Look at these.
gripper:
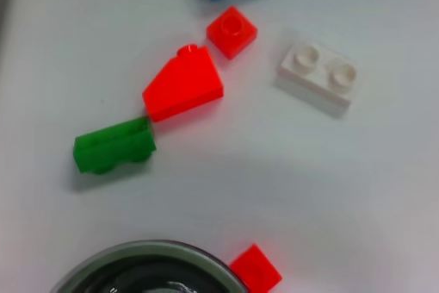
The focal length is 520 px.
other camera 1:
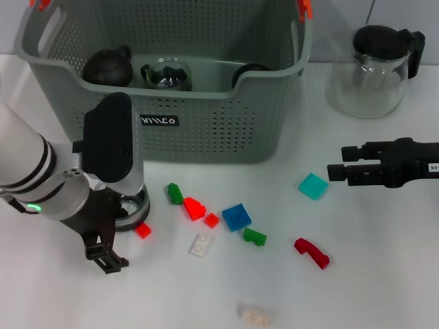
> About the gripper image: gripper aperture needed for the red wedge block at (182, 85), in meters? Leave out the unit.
0.022
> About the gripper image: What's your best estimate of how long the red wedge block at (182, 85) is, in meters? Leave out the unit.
0.031
